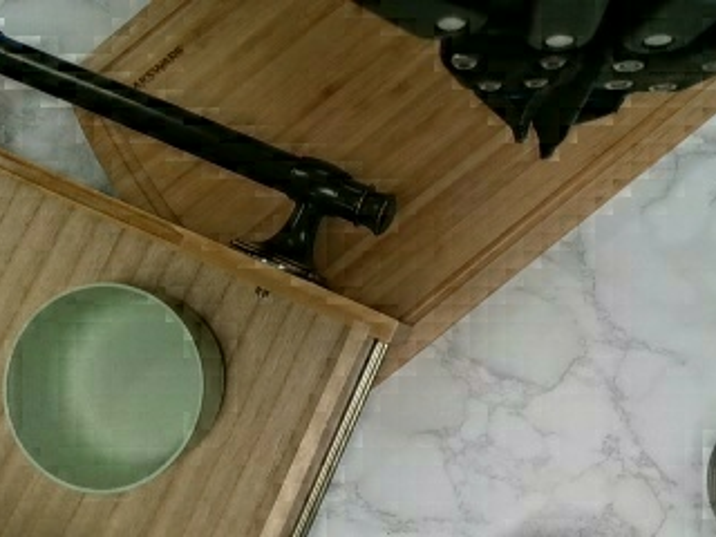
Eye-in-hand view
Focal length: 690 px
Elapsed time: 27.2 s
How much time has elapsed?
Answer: 27.2 s
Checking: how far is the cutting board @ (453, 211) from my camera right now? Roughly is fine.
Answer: 435 mm
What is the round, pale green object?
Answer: It is a plain green bowl or shallow round dish.
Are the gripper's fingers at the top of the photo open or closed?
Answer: They look closed, or very nearly so, with their tips close together.
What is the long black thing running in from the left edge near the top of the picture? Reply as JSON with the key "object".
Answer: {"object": "black bar handle"}
